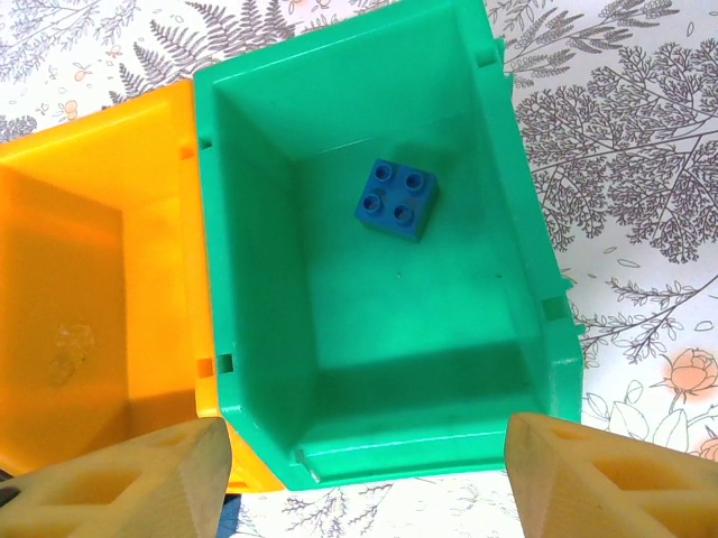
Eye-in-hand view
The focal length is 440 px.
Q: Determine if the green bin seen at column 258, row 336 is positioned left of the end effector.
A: yes
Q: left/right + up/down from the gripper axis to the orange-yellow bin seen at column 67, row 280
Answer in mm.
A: 158 millimeters to the left and 32 millimeters down
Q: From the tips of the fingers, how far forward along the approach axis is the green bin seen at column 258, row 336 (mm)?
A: 74 millimeters
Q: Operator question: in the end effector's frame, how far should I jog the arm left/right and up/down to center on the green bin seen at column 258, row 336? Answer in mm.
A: 41 millimeters to the left and 24 millimeters down
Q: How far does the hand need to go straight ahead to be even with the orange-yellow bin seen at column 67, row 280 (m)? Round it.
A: 0.14 meters
